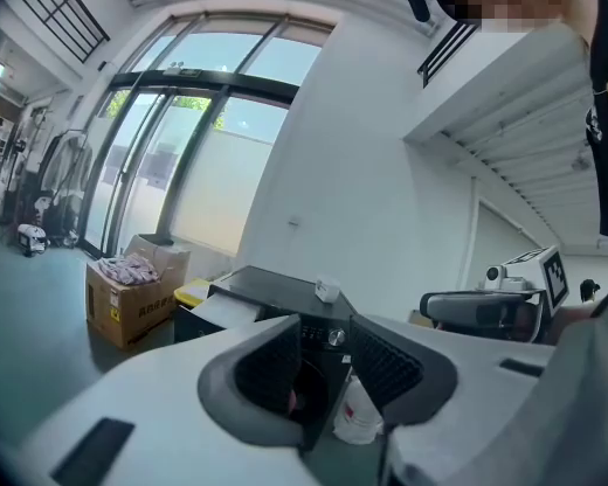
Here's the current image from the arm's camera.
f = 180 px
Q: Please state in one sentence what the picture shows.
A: The picture shows a wide-angle view past dark-padded gripper jaws towards a black appliance with a control knob, in a white-walled room with tall glass doors.
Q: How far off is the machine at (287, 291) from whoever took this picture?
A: approximately 0.81 metres
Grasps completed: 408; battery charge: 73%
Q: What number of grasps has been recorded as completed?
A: The number of grasps recorded as completed is 408.
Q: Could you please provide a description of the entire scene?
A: The scene is a bright, high-ceilinged interior with white walls, a greenish floor and tall, dark-framed glass doors. A gripper with dark, textured pads occupies the foreground, and beyond it stand a black appliance with a small white object on top and an open cardboard box holding crumpled material. Dark railings are visible at the upper levels, and part of a second device with a black-and-white marker appears on the right.
